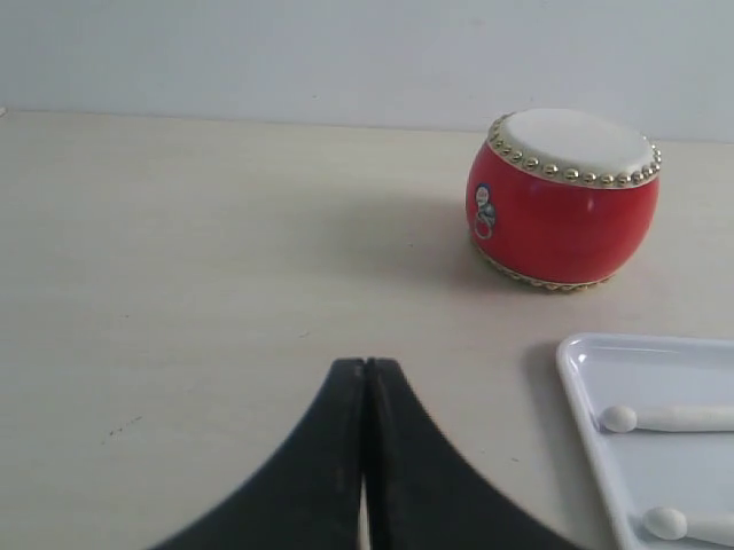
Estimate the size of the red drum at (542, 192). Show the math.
Real size ~ 13.4 cm
Edges: (471, 168), (647, 229)
Size in the image = sqrt((647 - 471)**2 + (229 - 168)**2) = 186 px
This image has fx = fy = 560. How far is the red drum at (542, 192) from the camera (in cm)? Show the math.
Depth = focal length * real size / size in the image = 560 * 13.4 / 186 = 40.3 cm
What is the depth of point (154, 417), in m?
0.325
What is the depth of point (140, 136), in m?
0.628
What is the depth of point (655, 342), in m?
0.384
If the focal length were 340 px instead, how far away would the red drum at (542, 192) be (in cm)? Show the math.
Depth = focal length * real size / size in the image = 340 * 13.4 / 186 = 24.5 cm
